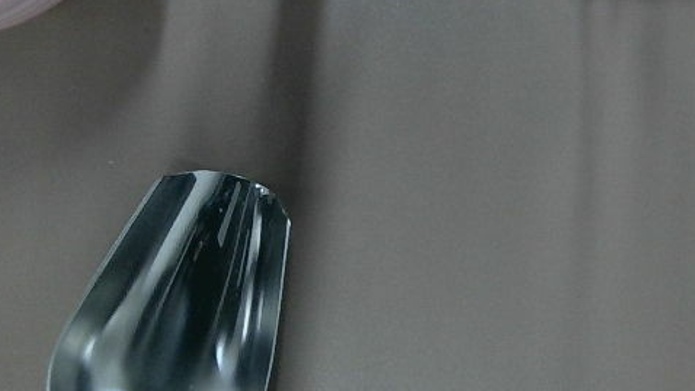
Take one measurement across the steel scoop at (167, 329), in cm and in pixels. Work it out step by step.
Physical span ≈ 9.8 cm
Edges: (90, 285), (269, 388)
Apparent span = sqrt((269 - 90)^2 + (388 - 285)^2) = 207 px
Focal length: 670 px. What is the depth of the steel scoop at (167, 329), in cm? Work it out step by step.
Distance from the camera = focal length * physical span / apparent span = 670 * 9.8 / 207 = 31.7 cm
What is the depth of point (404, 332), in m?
0.345
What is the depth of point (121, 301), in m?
0.317
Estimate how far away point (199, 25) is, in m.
0.360
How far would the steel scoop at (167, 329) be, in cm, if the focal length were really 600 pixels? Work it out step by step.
Distance from the camera = focal length * physical span / apparent span = 600 * 9.8 / 207 = 28.4 cm
